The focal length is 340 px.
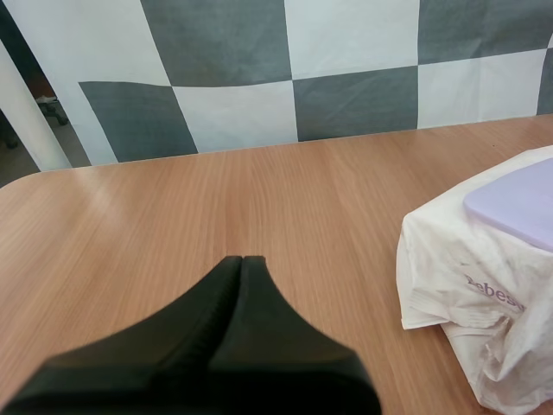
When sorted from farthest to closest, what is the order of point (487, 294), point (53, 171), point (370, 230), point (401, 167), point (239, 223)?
point (53, 171), point (401, 167), point (239, 223), point (370, 230), point (487, 294)

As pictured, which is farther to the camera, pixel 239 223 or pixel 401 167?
pixel 401 167

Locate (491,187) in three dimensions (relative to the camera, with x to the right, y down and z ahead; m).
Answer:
(0.129, -0.012, 0.206)

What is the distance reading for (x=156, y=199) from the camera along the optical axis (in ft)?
1.20

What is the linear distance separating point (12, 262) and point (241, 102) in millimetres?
289

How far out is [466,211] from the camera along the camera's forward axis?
0.645 ft

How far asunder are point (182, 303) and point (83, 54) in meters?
0.42

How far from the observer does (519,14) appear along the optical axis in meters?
0.38

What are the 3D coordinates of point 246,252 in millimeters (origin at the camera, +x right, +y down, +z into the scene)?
(-31, 40, 291)

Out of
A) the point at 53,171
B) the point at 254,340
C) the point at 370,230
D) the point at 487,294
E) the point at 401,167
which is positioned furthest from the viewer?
the point at 53,171

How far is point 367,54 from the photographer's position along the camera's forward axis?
0.40 meters

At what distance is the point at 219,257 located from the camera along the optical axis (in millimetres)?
290

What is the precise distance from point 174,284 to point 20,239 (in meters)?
0.19

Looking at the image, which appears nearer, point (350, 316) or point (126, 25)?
point (350, 316)

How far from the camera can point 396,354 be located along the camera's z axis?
0.21 m

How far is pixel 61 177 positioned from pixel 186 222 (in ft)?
0.71

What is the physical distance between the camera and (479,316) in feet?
0.63

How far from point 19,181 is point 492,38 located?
0.61m

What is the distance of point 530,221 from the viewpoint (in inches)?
6.82

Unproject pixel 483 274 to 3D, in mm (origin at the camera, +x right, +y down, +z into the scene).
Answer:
(112, 38, 185)

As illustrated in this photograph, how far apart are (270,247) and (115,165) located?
0.880 feet

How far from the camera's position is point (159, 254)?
0.982 ft

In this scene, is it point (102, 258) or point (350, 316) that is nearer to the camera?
point (350, 316)
